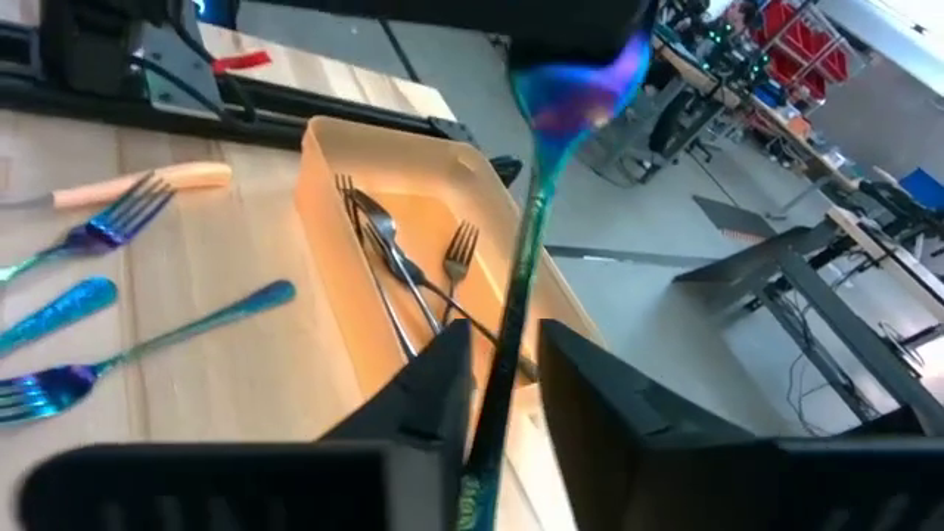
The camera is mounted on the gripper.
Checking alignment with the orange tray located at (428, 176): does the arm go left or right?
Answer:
left
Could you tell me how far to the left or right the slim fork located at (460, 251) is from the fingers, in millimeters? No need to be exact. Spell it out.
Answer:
twenty-one millimetres to the left
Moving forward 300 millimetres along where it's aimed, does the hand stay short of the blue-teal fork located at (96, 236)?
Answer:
no
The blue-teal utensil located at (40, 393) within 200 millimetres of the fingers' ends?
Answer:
no
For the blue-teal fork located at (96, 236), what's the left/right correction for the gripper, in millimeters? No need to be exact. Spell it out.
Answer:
two hundred forty millimetres to the left
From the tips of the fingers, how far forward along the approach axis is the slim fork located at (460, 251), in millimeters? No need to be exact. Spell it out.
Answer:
three hundred forty-seven millimetres
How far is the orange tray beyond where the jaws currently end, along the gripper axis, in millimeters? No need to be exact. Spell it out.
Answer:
four hundred seven millimetres
